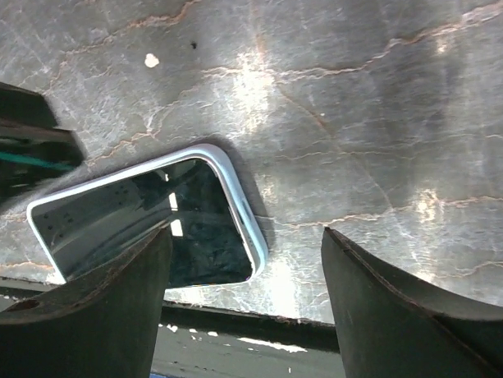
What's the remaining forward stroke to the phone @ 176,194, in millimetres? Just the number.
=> 38
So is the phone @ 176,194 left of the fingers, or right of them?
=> left
